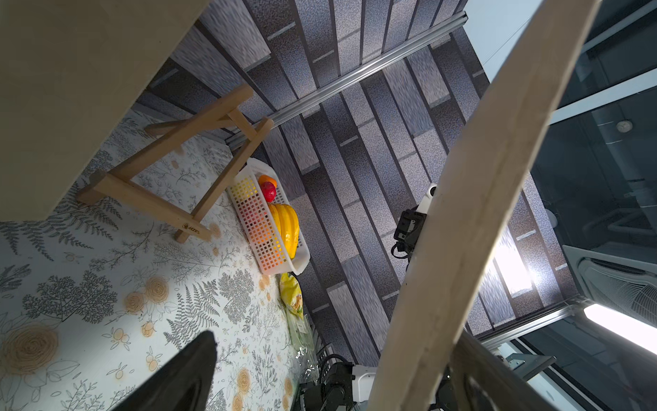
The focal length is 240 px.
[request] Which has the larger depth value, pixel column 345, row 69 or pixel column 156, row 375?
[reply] Pixel column 345, row 69.
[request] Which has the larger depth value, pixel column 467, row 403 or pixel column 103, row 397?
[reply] Pixel column 103, row 397.
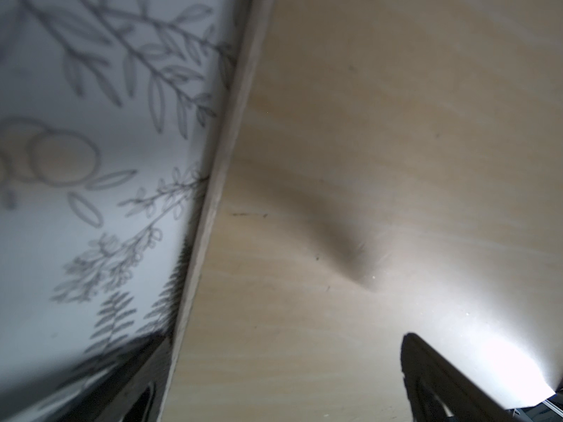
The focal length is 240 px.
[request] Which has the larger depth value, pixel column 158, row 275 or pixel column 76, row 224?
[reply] Pixel column 158, row 275.
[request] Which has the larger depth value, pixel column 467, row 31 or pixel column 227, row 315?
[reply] Pixel column 227, row 315.
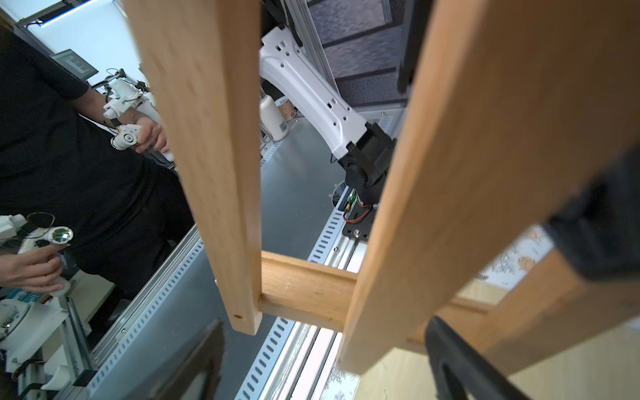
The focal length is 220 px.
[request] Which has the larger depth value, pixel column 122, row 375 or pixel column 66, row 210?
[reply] Pixel column 66, row 210.
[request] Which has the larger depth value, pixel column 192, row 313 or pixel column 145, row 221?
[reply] Pixel column 145, row 221.
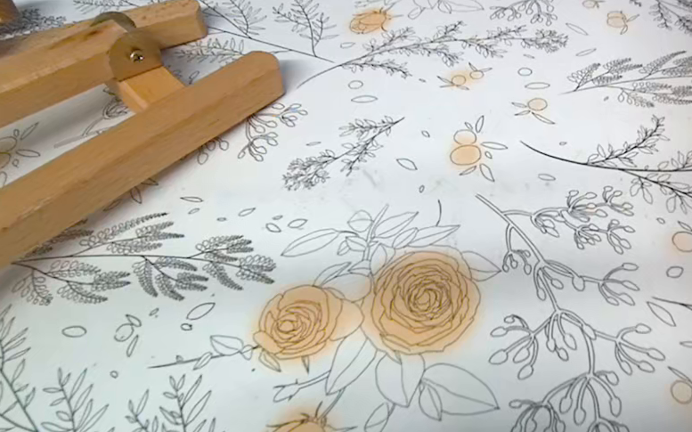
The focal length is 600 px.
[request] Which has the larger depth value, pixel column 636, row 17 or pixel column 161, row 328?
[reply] Pixel column 636, row 17.
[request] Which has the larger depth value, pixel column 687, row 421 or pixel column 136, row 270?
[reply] Pixel column 136, row 270.
